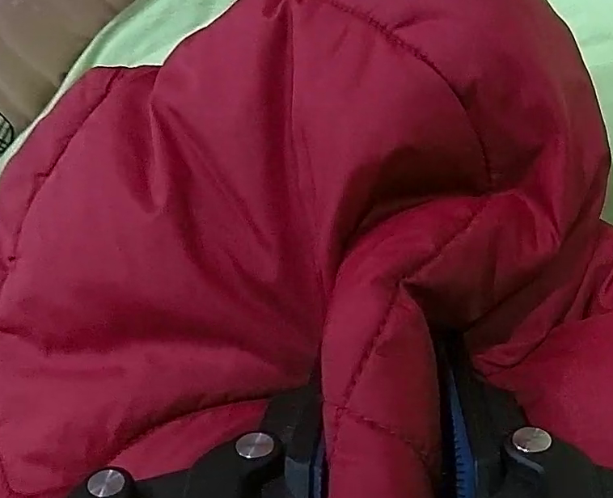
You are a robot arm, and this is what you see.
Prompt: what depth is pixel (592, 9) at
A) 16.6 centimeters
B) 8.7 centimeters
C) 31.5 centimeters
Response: A

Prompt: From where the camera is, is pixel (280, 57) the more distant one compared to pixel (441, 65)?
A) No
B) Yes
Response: B

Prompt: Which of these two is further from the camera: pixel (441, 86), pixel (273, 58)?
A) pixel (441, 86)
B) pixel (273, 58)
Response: B

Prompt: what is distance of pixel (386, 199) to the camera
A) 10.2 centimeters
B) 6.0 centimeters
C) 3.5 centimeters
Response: A

